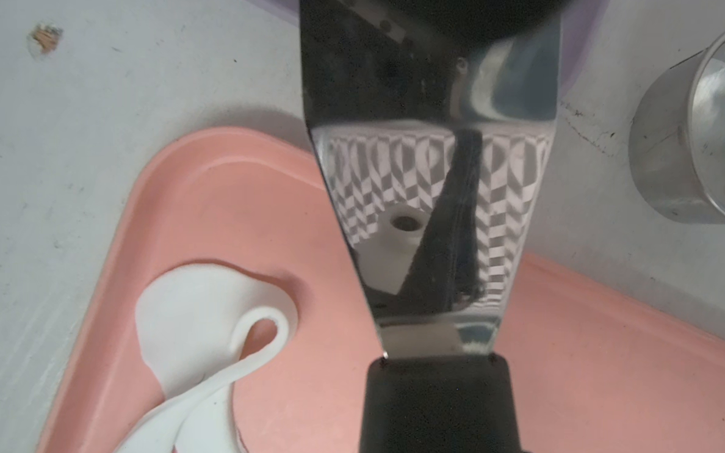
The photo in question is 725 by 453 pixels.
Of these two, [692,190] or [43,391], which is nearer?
[692,190]

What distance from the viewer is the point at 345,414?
0.168 m

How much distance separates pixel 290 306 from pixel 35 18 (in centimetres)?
13.1

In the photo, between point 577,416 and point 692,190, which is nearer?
point 692,190

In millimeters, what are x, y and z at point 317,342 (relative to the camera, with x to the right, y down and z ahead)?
(-17, 44, 166)

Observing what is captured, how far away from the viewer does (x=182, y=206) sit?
0.533 ft

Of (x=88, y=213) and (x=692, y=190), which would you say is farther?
(x=88, y=213)

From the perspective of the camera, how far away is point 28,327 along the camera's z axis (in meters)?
0.165

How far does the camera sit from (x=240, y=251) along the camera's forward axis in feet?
0.538

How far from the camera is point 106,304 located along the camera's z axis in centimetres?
16.2

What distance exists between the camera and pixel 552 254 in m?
0.168

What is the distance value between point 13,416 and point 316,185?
0.137 m

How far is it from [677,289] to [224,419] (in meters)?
0.200

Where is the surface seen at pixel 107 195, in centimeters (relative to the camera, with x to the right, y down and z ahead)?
(-9.3, -1.1, 16.3)

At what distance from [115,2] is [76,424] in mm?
145

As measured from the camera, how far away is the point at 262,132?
161mm

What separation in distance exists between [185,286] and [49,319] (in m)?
0.051

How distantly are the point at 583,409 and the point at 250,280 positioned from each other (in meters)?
0.151

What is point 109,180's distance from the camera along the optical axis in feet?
0.535

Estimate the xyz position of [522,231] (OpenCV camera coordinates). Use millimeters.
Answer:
(29, 1, 70)

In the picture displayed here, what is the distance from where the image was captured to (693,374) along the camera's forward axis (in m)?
0.172
